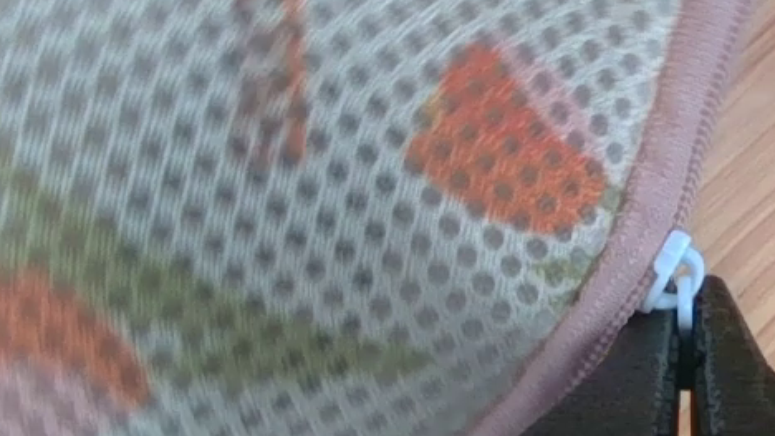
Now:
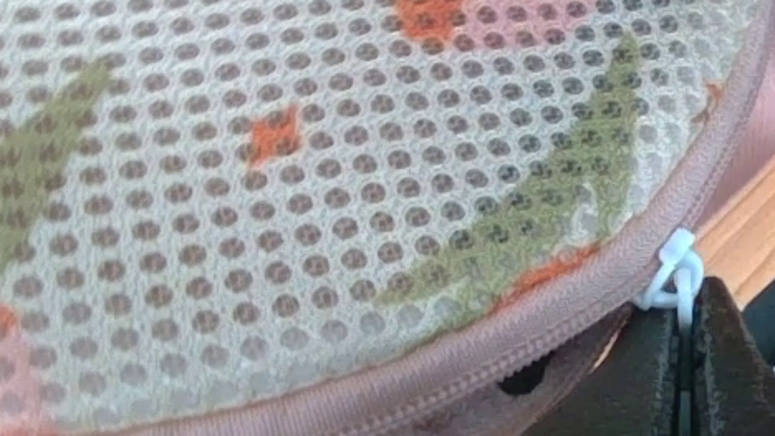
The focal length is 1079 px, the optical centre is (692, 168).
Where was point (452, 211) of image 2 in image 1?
out of view
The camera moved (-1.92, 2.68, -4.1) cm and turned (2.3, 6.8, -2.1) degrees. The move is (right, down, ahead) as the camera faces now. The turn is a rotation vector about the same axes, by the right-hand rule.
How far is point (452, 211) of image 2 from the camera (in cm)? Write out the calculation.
In image 1: out of view, so can't triangulate
Depth by eye ~ 11.5 cm
